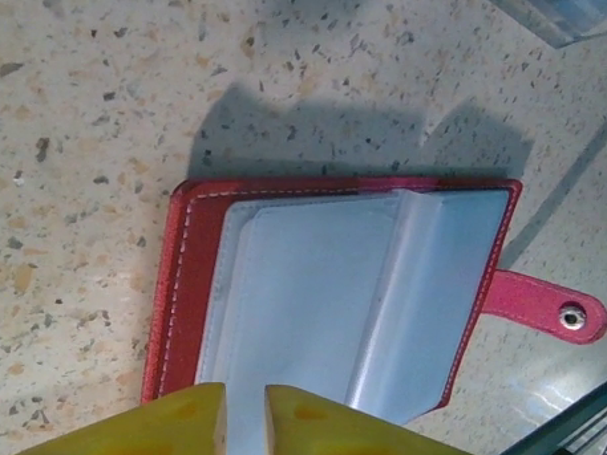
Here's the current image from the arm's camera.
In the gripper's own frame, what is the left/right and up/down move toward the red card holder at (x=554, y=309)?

Right 12.9 cm and down 5.7 cm.

